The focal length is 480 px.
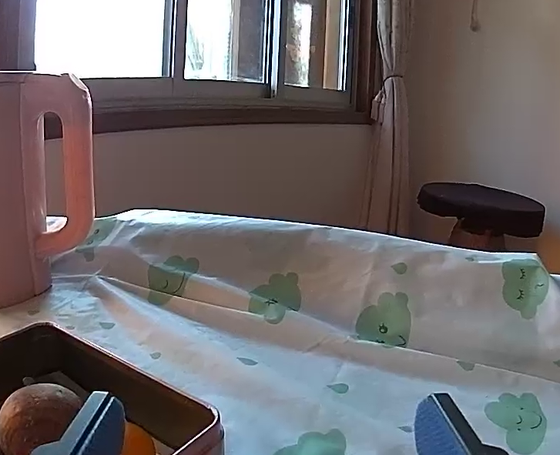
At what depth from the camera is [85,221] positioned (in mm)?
394

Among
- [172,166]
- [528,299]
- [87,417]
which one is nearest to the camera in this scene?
[87,417]

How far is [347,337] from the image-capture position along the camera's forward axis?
0.340m

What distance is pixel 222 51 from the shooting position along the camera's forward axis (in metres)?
1.652

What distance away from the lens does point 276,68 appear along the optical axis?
1.821m

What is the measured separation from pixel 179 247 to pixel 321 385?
0.200 m

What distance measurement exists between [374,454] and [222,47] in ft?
5.427

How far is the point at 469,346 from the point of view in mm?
330

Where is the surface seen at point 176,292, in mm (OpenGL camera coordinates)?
(-88, -55, -392)

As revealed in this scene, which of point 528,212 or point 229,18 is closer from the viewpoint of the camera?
point 229,18

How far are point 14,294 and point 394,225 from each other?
2.161 m

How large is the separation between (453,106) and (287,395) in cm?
238.0

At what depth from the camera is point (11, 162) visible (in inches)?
14.28

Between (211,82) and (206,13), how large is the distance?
0.857 ft

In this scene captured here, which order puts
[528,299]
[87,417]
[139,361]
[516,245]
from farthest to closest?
[516,245] → [528,299] → [139,361] → [87,417]

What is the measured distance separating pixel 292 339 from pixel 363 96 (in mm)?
2122

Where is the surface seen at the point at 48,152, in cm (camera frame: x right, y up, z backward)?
(-60.1, 20.8, -112.3)

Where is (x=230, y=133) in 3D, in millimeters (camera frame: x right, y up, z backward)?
(-170, 329, -1627)

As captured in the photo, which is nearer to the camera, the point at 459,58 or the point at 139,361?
the point at 139,361

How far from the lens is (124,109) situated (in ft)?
4.183

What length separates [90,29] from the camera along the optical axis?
122.1 centimetres

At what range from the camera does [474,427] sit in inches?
9.90

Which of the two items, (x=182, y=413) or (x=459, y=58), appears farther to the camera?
(x=459, y=58)
